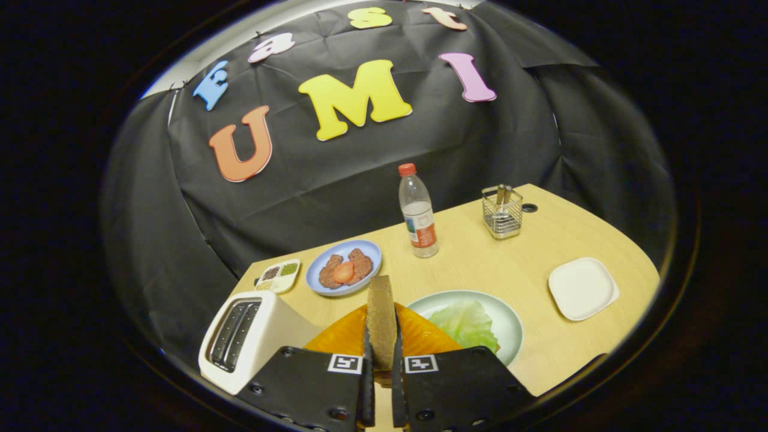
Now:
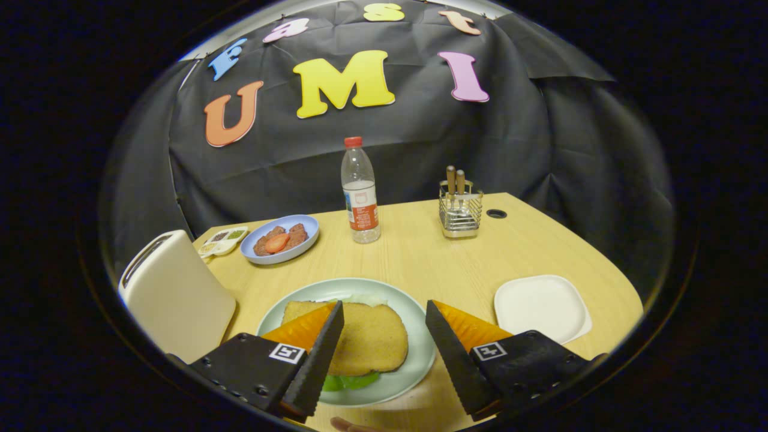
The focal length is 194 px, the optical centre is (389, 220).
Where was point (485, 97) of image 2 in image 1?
[492, 95]
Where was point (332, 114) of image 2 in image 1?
[354, 133]
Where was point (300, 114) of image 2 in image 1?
[320, 136]
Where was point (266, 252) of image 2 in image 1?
[336, 283]
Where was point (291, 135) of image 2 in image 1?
[316, 160]
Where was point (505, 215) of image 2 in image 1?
[536, 207]
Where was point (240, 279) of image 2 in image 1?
[320, 313]
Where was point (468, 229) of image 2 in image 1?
[513, 229]
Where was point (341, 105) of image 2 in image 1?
[361, 123]
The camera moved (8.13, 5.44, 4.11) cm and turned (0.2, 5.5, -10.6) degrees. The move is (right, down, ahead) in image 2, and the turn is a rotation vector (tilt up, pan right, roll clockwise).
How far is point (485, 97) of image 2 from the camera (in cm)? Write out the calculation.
Match in image 1: (492, 95)
Lens distortion: too large to triangulate
Depth by eye ≈ 55.3 cm
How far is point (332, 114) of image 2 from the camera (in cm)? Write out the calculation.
Match in image 1: (354, 133)
Lens distortion: too large to triangulate
Depth by eye ≈ 56.5 cm
